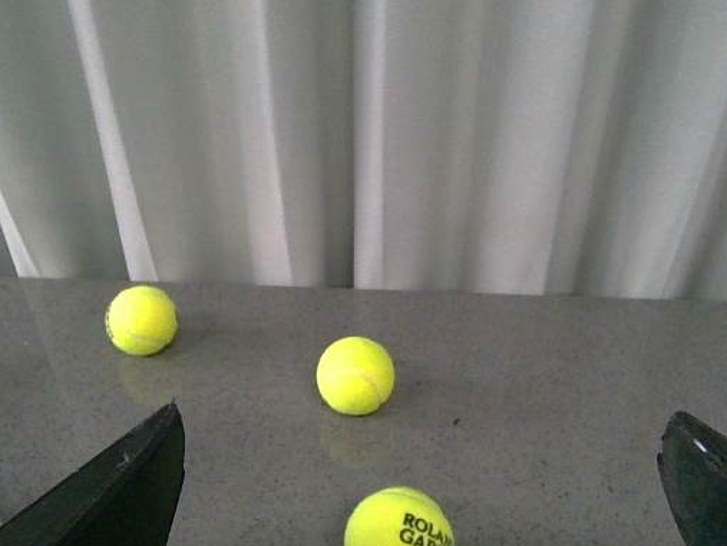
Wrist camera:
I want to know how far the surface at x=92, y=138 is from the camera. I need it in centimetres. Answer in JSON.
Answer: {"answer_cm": 64.5}
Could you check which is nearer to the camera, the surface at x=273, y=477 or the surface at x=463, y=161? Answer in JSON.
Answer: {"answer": "surface at x=273, y=477"}
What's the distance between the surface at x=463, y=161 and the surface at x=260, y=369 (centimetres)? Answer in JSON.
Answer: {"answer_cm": 32.2}
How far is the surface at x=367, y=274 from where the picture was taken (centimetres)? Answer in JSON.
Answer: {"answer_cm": 70.2}
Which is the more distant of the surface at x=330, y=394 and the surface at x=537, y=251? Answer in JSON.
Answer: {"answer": "surface at x=537, y=251"}
